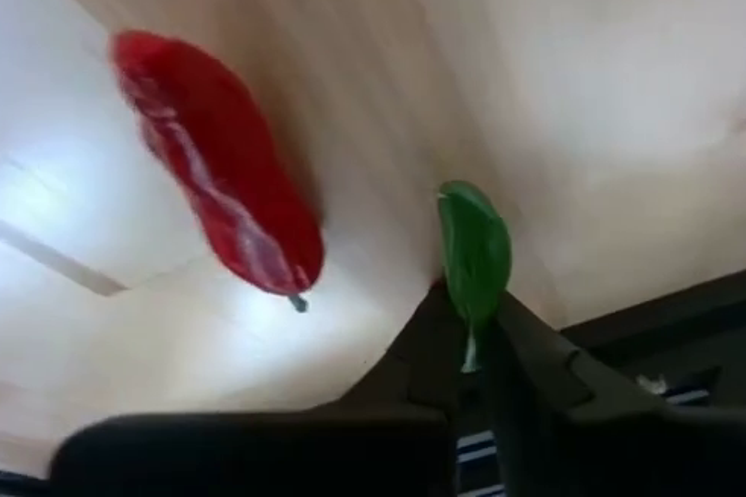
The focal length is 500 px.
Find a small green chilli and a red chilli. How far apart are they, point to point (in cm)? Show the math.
Small green chilli: pixel (471, 259), depth ≈ 8.5 cm
Red chilli: pixel (218, 161), depth ≈ 6.2 cm
Gap across the image ≈ 3.7 cm
Depth gap = 8.5 - 6.2 = 2.3 cm
Straight-line distance = √(gap across the image² + depth gap²) = √(3.7² + 2.3²) = 4.4 cm
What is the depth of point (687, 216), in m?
0.094
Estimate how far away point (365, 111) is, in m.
0.066
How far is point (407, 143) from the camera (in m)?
0.071
